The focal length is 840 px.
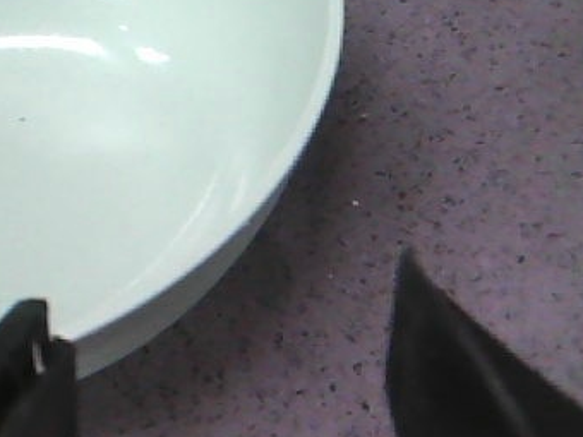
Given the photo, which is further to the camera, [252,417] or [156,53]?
[156,53]

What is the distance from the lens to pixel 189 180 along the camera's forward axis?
26.1cm

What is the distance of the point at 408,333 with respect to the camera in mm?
108

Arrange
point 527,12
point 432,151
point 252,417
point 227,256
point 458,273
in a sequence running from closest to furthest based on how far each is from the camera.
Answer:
point 227,256 < point 252,417 < point 458,273 < point 432,151 < point 527,12

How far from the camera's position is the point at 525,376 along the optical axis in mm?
93

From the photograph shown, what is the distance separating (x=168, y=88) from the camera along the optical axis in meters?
0.277

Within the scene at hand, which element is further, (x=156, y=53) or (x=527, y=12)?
(x=527, y=12)

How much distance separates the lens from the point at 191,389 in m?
0.251

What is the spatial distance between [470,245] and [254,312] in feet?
0.240

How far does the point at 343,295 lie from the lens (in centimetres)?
26.9

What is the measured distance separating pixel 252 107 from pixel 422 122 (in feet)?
0.264

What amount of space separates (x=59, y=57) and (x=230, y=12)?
0.231 feet

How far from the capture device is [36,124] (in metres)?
0.279

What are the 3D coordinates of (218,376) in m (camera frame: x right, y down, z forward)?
(-0.022, 0.046, 0.254)

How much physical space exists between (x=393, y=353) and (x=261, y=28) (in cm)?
14.8

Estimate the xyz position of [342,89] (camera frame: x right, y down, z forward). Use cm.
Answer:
(1.9, -4.7, 30.8)

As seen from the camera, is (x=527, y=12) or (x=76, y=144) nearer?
(x=76, y=144)

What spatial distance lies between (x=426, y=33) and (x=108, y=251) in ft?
0.494

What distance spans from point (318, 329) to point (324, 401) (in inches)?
0.84

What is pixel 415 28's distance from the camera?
325mm

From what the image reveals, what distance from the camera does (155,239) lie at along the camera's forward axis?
254 mm

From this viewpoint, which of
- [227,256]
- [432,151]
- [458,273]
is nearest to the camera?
[227,256]

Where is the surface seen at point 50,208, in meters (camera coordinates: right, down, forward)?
(-0.076, -0.003, 0.264)
